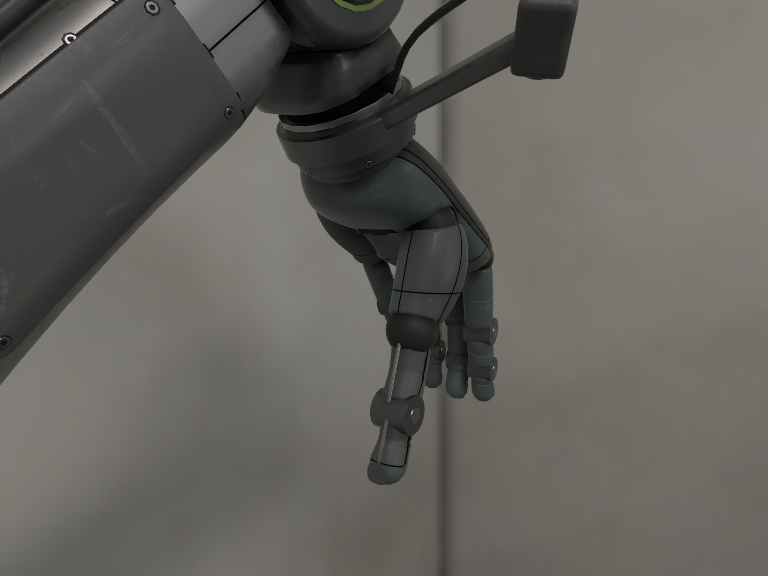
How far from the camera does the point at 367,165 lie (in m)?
0.226

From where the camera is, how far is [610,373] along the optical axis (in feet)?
2.928

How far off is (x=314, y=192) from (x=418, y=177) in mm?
52

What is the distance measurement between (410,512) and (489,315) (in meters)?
0.704

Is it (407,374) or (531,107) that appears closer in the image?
(407,374)

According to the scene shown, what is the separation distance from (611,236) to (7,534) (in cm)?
85.4

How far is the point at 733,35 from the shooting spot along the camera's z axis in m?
0.761

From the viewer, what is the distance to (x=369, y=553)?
2.606 ft

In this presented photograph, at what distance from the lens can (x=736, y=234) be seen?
30.98 inches

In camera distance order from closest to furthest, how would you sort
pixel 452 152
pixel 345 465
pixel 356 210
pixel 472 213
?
pixel 356 210
pixel 472 213
pixel 345 465
pixel 452 152

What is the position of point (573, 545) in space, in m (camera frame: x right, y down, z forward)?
(0.349, 0.474, 0.957)

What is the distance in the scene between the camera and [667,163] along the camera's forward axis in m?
0.818

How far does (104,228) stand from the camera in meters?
0.152

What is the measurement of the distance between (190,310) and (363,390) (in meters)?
0.348

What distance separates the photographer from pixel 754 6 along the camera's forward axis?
29.35 inches

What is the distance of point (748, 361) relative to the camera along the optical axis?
2.620 feet

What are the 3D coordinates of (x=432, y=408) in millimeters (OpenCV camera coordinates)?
(93, 232, 1001)

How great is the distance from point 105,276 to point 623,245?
0.768 metres

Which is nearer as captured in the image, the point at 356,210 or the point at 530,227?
the point at 356,210

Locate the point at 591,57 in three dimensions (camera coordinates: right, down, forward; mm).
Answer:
(339, -377, 850)

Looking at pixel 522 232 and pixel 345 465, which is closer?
pixel 345 465

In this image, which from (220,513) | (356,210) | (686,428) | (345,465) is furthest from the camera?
(686,428)

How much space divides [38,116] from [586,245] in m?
0.870
